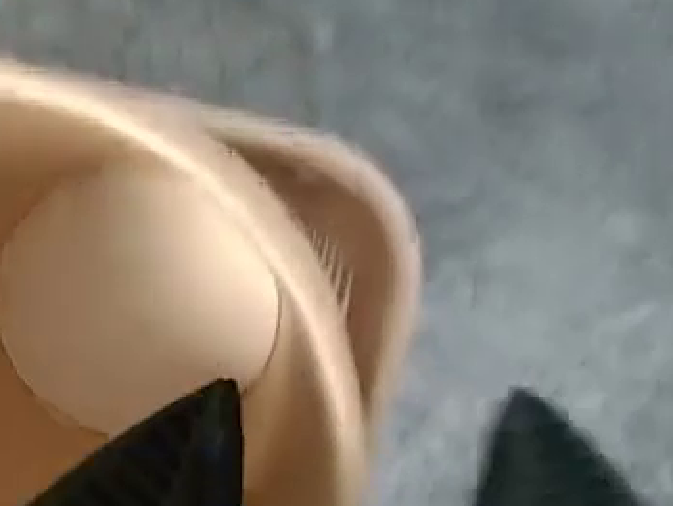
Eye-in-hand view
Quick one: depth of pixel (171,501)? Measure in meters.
0.104 meters

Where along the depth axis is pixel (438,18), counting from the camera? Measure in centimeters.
25.7 centimeters

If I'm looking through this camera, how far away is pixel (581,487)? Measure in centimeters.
10.7 centimeters

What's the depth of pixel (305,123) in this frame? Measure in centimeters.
25.9 centimeters

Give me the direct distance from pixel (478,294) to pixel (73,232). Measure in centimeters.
12.3 centimeters

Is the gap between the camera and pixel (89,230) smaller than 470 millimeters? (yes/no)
yes

